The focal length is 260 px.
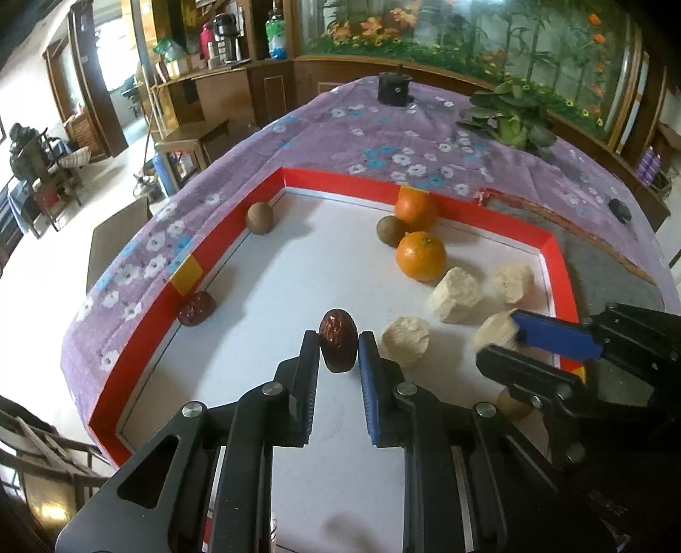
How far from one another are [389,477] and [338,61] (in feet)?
4.819

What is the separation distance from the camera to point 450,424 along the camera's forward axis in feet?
0.216

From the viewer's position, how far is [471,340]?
14.3 centimetres

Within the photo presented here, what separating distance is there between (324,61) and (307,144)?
1152mm

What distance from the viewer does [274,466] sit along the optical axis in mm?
103

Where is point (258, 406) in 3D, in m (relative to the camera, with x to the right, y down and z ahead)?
(-0.023, 0.038, 0.069)

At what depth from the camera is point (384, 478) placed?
99 mm

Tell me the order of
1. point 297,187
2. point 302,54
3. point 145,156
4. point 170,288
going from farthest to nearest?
1. point 145,156
2. point 302,54
3. point 297,187
4. point 170,288

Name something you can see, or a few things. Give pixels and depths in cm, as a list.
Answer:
- leafy plant [510, 114]: 29.2 cm
- lone kiwi [259, 218]: 19.3 cm
- red-rimmed tray [141, 335]: 12.6 cm
- purple flowered cloth [362, 132]: 33.1 cm
- date [338, 340]: 11.7 cm
- orange [421, 256]: 15.6 cm

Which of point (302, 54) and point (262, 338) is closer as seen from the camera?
point (262, 338)

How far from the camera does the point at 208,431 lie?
0.063m

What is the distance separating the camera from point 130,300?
169mm

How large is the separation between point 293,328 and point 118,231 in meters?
0.837

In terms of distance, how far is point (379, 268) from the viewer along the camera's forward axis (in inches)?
7.11

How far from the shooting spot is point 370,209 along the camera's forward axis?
0.726 ft

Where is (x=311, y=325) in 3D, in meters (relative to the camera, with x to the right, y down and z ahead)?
(-0.015, 0.028, 0.154)

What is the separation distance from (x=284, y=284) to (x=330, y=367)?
7.1 cm

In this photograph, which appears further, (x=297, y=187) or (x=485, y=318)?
(x=297, y=187)
